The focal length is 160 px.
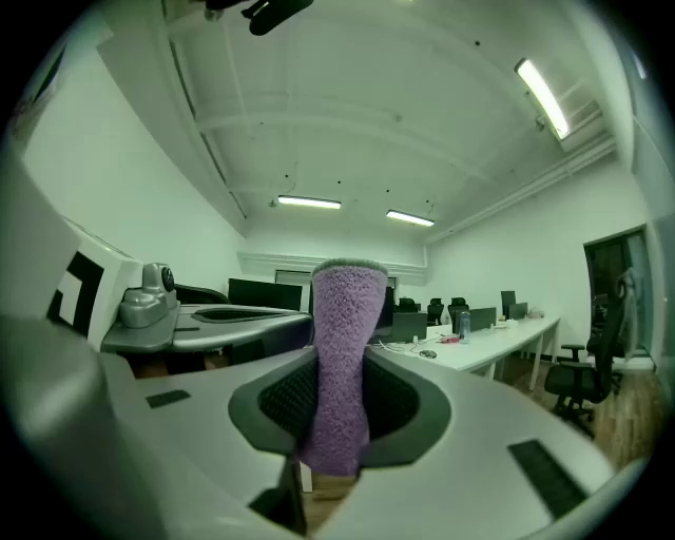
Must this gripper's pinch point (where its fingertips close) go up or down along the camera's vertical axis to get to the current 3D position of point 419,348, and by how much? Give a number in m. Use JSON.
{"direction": "down", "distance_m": 0.539}

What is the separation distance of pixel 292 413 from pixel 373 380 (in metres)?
0.048

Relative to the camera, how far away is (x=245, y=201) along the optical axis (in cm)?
352.5

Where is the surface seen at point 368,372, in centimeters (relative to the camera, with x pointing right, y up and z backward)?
(1.6, -6.1, -8.3)

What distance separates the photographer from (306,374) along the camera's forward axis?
76 mm

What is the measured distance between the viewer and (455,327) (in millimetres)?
1328

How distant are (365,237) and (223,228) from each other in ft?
11.487

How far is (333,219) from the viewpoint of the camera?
4285 millimetres

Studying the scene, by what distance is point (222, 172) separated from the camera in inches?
95.16

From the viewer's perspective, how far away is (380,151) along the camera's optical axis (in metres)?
2.294

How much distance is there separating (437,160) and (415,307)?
280.0cm

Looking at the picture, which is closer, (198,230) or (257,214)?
(198,230)

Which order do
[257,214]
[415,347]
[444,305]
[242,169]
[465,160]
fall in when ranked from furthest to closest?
[257,214]
[444,305]
[242,169]
[465,160]
[415,347]

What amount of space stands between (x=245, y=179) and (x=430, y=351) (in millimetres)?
4134

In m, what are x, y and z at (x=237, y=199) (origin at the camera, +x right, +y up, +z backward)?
(-2.511, 1.686, -3.269)

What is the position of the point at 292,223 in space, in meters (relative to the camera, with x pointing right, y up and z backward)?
(-1.324, 1.257, -4.108)

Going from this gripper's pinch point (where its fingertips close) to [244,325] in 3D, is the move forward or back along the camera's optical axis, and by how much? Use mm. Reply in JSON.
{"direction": "back", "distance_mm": 22}

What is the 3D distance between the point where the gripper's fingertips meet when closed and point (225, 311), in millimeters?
92

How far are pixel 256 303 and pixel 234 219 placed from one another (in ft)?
10.390

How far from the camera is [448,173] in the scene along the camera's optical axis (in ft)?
8.080

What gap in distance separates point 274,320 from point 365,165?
10.573ft

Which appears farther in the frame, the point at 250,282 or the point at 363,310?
the point at 250,282

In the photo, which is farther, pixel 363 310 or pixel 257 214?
pixel 257 214

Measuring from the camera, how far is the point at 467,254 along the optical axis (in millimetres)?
3099

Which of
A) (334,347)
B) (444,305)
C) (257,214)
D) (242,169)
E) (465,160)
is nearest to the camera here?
(334,347)

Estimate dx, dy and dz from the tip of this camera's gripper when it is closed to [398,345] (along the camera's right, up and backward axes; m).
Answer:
(0.455, -0.550, -1.045)

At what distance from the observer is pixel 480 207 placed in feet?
8.775
